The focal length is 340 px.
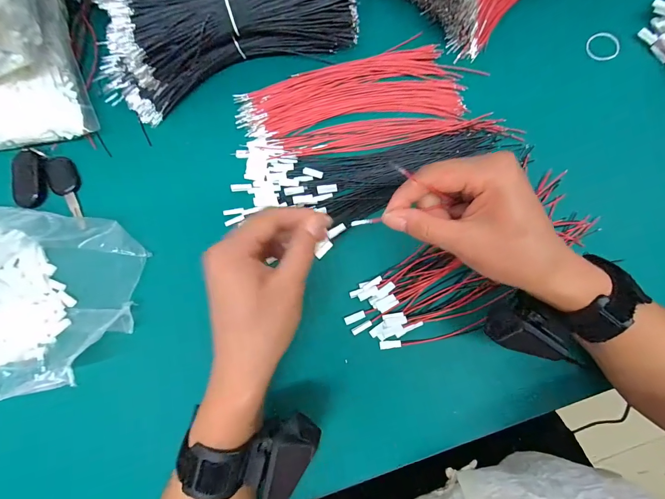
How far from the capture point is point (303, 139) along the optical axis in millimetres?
363

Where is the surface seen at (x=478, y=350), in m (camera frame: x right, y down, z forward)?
(0.135, 0.093, 0.304)

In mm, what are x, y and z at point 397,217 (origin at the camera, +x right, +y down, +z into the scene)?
(46, -22, 232)

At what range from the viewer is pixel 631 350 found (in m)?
0.244

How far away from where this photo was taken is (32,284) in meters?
0.339

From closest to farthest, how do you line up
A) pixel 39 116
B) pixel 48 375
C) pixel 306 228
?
pixel 306 228, pixel 48 375, pixel 39 116

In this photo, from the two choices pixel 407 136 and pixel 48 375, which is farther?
pixel 407 136

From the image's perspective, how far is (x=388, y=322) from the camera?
305 millimetres

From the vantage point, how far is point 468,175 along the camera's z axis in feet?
0.670

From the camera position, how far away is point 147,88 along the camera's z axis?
0.359 meters

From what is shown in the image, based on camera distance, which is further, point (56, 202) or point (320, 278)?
point (56, 202)

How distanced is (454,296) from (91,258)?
348 millimetres

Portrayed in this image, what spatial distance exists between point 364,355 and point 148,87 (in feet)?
1.111

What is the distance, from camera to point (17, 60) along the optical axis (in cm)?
32.4

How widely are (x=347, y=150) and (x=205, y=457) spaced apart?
0.948ft

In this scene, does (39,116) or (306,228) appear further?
(39,116)

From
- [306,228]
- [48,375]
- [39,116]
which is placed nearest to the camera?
[306,228]

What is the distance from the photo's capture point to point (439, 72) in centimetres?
36.8

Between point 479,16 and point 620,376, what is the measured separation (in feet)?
1.182

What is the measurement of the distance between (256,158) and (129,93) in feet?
0.465

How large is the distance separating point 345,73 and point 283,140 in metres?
0.105

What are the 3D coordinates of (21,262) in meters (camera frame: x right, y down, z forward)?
(-0.294, 0.013, 0.346)

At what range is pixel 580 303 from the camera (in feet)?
0.695
